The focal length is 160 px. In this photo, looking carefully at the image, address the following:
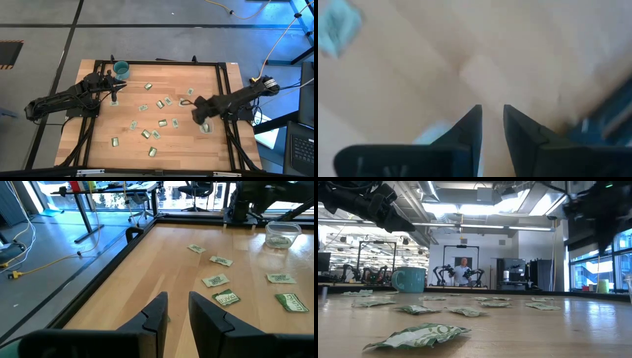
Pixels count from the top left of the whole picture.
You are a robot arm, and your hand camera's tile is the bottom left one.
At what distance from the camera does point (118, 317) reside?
339mm

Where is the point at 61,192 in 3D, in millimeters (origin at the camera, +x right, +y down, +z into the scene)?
(-1290, -1050, 2103)

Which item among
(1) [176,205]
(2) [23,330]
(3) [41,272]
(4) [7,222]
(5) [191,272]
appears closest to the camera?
(5) [191,272]

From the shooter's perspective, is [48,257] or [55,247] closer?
[48,257]

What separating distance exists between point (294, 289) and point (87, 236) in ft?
9.788

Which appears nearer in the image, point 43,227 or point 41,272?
point 41,272

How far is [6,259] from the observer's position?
2305mm

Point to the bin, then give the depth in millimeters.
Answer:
[281,233], 469 millimeters

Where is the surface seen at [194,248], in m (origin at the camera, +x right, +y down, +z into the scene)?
(0.122, -0.077, 0.545)

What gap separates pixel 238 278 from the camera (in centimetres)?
40.4

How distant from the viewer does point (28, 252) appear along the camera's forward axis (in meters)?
2.523

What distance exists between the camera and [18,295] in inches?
67.01

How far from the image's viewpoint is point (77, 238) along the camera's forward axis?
2.765 metres

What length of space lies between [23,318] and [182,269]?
5.564 ft

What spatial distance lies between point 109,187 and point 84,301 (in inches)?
78.40

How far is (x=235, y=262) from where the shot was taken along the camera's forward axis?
0.462 m

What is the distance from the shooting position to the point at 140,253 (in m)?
0.554

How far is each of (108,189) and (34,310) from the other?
5.005 feet
